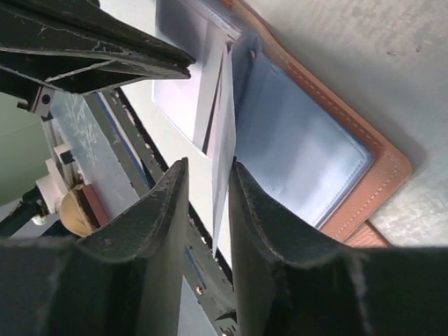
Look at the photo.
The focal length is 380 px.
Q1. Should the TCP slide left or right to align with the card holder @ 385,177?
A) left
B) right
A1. B

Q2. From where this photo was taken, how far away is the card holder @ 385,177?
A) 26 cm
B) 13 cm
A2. B

